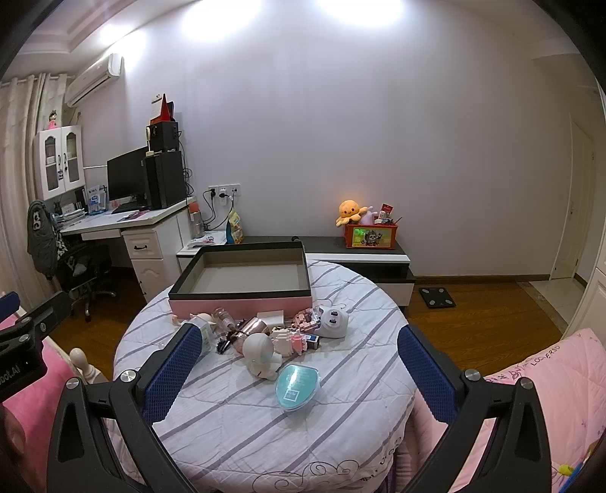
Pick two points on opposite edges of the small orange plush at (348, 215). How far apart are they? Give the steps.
Real size: about 15.7 cm
Edge pixels: (344, 224), (356, 202)
Size in pixels = sqrt((356 - 344)^2 + (224 - 202)^2) = 25 px
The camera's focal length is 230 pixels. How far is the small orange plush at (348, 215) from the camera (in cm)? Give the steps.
Depth = focal length * real size / size in pixels = 230 * 15.7 / 25 = 144.4 cm
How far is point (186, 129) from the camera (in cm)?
137.9
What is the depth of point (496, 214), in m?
1.433
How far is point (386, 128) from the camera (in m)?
1.302
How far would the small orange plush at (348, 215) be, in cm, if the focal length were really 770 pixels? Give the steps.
Depth = focal length * real size / size in pixels = 770 * 15.7 / 25 = 483.6 cm
